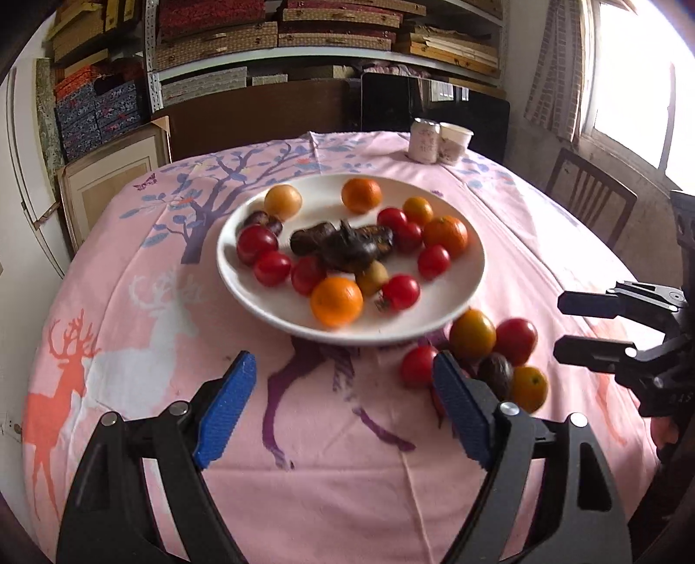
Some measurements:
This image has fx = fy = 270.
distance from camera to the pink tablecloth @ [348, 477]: 5.1in
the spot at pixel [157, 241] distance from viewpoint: 11.1in
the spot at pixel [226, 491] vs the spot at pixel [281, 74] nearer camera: the spot at pixel [226, 491]
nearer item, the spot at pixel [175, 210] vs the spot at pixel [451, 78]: the spot at pixel [175, 210]
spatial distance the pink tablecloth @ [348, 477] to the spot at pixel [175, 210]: 16.1in
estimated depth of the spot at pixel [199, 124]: 34.5in
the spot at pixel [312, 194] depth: 12.8in
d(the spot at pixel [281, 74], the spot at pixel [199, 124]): 17.1in
